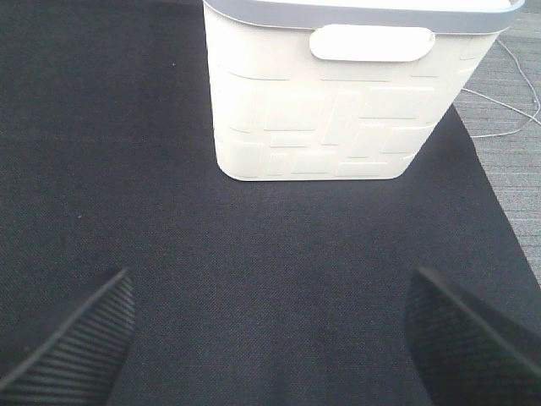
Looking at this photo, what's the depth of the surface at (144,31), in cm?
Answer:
Roughly 56.7 cm.
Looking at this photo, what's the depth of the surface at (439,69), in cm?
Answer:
Roughly 33.7 cm.
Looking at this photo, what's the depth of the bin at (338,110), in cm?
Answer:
Roughly 36.2 cm.
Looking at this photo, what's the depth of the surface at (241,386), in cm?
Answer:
Roughly 31.8 cm.
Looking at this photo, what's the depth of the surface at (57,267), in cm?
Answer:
Roughly 35.7 cm.
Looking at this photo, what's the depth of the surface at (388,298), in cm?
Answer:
Roughly 37.6 cm.
